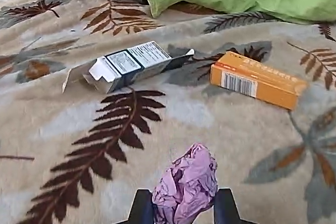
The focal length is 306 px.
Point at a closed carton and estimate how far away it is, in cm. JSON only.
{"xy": [257, 85], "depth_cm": 31.8}
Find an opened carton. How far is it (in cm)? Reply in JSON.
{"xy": [131, 72], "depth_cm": 29.9}
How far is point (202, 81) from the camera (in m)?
0.345
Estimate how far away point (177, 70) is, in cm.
35.5
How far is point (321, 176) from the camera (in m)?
0.251
